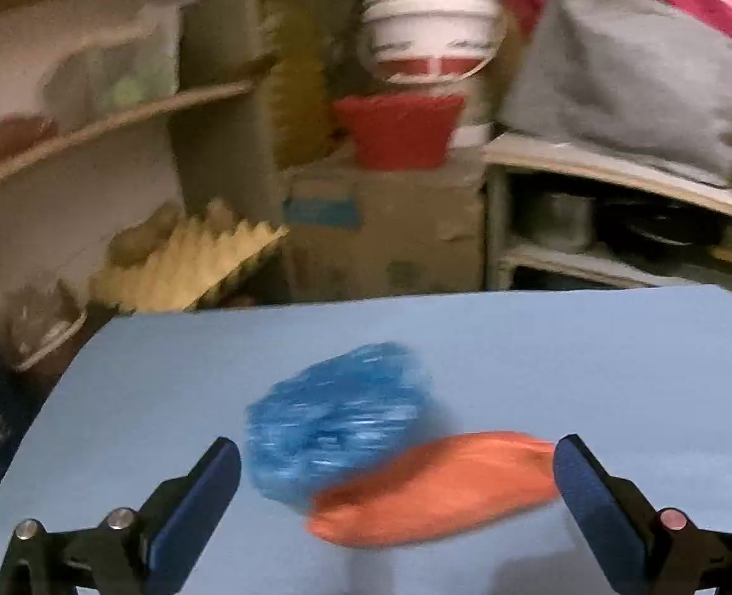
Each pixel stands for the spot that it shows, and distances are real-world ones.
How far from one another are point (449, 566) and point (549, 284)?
0.669 metres

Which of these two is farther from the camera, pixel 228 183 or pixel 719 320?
pixel 228 183

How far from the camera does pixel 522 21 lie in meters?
0.738

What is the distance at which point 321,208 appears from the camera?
25.39 inches

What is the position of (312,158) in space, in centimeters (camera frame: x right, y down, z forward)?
(-11.3, -29.1, 76.7)

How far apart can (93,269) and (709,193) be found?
107.6cm

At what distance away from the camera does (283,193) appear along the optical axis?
2.184ft

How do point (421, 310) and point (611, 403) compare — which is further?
point (421, 310)

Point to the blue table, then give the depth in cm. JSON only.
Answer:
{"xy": [614, 353], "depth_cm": 24.9}

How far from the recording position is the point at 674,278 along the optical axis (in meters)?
0.579

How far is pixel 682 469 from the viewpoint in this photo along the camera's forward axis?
158 mm

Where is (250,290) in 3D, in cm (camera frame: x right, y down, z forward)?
(-22.8, -1.6, 74.2)

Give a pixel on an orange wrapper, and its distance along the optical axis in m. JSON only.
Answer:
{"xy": [438, 501], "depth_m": 0.169}

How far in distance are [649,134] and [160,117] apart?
936 millimetres

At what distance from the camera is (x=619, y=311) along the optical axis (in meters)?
0.289

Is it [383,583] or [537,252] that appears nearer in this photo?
[383,583]

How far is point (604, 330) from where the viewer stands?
0.272m

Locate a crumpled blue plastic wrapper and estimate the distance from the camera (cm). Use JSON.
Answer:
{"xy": [341, 416], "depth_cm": 16.4}

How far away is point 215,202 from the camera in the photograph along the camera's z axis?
24.76 inches

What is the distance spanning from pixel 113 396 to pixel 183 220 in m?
0.569
